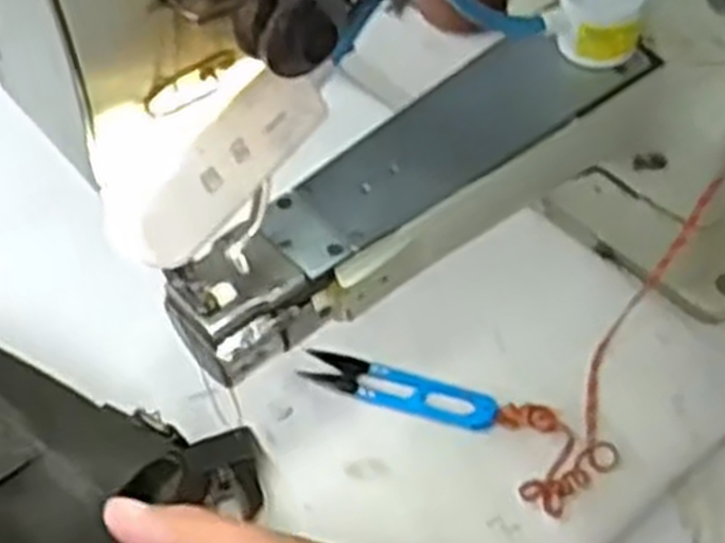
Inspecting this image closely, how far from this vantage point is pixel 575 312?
1.826 feet

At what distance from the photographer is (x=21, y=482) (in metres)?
0.431

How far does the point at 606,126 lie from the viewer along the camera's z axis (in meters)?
0.473

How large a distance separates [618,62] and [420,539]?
23.5 centimetres

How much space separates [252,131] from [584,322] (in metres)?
0.292

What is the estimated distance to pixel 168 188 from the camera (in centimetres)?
28.8

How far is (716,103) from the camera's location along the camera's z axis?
0.483 metres

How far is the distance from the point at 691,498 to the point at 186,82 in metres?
0.338

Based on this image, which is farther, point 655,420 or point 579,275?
point 579,275

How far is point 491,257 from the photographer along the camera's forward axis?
1.929 feet

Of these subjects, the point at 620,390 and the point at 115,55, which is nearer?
the point at 115,55

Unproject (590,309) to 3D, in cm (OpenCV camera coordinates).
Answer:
(11.7, 1.9, 55.4)

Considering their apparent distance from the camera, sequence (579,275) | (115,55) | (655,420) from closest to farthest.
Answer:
1. (115,55)
2. (655,420)
3. (579,275)

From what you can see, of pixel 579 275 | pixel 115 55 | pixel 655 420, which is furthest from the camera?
pixel 579 275

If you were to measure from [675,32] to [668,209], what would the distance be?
4.10 inches

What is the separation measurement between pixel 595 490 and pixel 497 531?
4.9 cm

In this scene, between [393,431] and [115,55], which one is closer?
[115,55]

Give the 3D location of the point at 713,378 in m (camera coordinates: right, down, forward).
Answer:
(0.171, 0.052, 0.526)

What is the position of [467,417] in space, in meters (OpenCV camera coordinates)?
(0.051, 0.071, 0.527)

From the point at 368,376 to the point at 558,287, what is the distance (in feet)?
0.364

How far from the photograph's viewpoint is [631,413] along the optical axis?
52.2 centimetres

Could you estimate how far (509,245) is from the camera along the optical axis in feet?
1.931

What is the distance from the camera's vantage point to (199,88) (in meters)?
0.306
